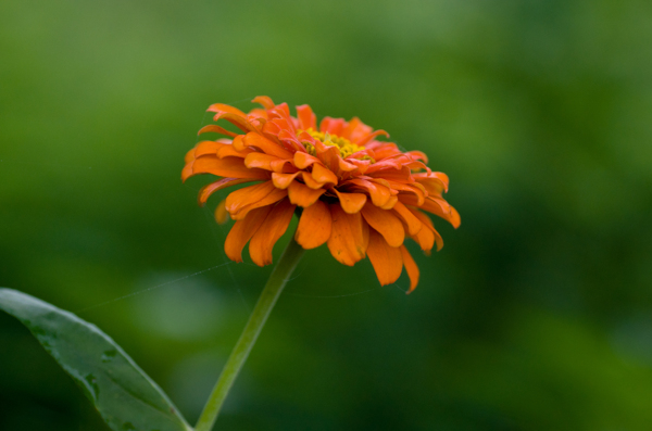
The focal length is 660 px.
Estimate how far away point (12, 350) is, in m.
0.249
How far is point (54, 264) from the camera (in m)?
0.267
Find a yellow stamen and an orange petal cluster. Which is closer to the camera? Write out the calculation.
Yellow stamen: pixel (333, 142), depth ≈ 18.3 cm
Orange petal cluster: pixel (321, 185), depth ≈ 14.6 cm
Comparison: 14.6 < 18.3
Answer: orange petal cluster
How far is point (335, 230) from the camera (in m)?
0.152
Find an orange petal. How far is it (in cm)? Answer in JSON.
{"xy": [222, 168], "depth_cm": 15.8}
